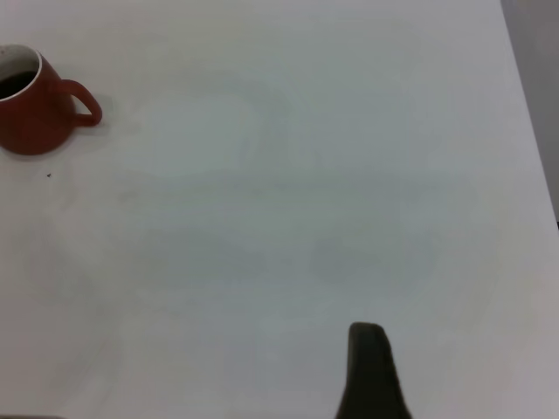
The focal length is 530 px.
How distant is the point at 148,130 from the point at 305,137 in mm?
176

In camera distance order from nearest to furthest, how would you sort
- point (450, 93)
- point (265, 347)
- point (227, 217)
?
1. point (265, 347)
2. point (227, 217)
3. point (450, 93)

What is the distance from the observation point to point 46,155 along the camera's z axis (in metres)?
0.58

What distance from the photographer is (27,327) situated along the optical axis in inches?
19.25

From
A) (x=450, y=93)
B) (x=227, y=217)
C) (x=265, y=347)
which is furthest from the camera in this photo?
(x=450, y=93)

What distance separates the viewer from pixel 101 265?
1.702 ft

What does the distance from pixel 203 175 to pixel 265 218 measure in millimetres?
85

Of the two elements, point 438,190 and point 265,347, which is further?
point 438,190

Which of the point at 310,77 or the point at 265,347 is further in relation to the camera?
the point at 310,77

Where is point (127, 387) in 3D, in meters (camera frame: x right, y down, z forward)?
(-0.127, 0.149, 0.461)

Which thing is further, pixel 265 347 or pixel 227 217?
pixel 227 217

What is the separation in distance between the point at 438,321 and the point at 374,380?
414 millimetres

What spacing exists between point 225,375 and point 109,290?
13.9 cm

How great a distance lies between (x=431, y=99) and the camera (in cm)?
61.7

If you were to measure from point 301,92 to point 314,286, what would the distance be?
24.4cm

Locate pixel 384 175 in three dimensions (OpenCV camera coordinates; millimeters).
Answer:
(117, -41, 567)

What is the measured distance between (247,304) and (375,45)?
1.205ft

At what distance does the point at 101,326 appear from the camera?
0.49m

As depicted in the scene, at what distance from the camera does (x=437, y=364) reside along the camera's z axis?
0.47 m

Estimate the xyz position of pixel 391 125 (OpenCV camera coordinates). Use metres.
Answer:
(0.132, -0.100, 0.600)

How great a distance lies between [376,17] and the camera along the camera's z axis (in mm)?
686

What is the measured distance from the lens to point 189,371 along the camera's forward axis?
1.532 ft

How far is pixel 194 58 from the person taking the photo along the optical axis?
25.78 inches
